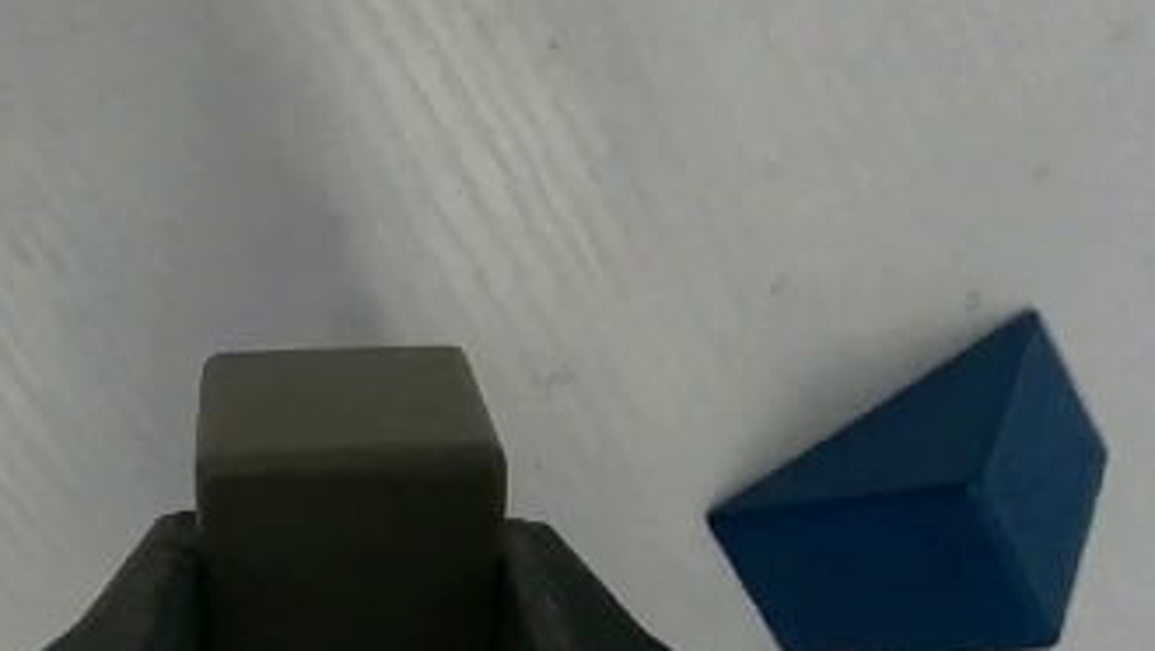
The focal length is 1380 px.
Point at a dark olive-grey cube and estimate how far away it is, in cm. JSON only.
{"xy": [344, 484], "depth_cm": 12.9}
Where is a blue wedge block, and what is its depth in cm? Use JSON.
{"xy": [918, 505], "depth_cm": 17.8}
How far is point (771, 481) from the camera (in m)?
0.20
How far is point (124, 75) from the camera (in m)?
0.17
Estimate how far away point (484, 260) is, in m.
0.19
